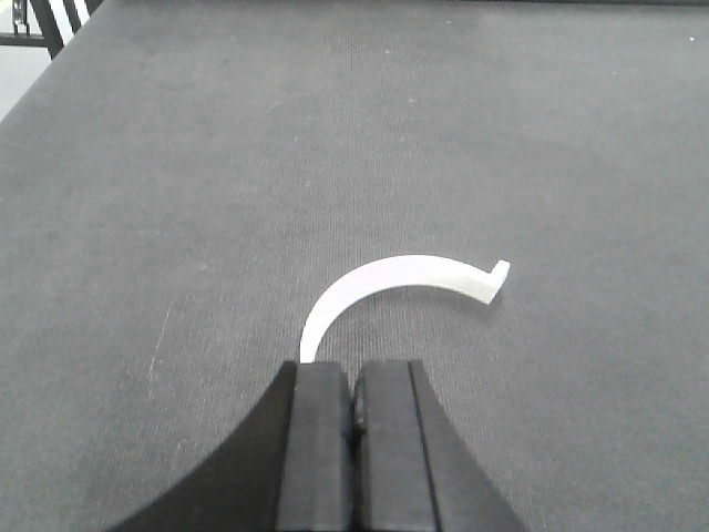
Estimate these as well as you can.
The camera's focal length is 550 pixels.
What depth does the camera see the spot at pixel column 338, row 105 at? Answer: around 59.1 cm
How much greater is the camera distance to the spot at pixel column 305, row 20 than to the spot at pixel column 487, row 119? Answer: around 17.6 cm
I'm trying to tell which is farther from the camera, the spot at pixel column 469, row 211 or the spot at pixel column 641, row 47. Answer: the spot at pixel column 641, row 47
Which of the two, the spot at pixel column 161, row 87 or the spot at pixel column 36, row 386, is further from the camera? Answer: the spot at pixel column 161, row 87
